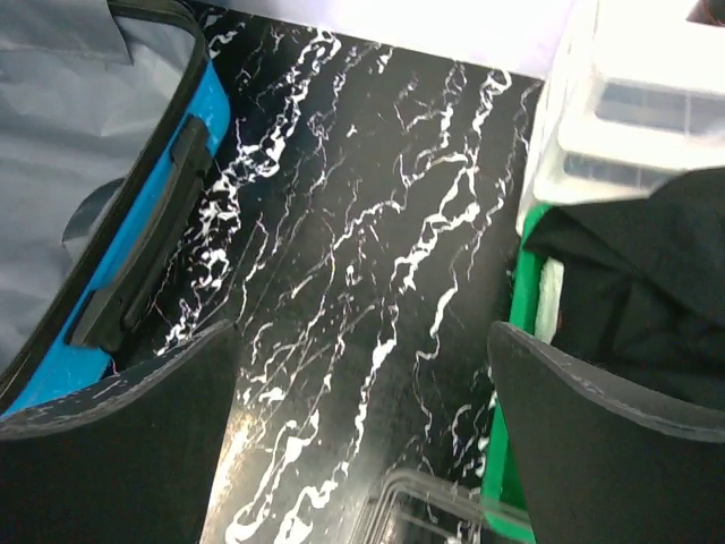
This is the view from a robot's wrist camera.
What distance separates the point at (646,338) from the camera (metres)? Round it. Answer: 0.24 m or so.
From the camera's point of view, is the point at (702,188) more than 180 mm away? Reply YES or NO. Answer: YES
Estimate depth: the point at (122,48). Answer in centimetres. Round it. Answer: Somewhere near 46 cm.
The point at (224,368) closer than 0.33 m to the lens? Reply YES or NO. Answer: YES
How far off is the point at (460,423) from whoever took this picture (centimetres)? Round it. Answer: Depth: 37 cm.
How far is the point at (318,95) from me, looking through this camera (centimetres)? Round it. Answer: That's 51 cm.
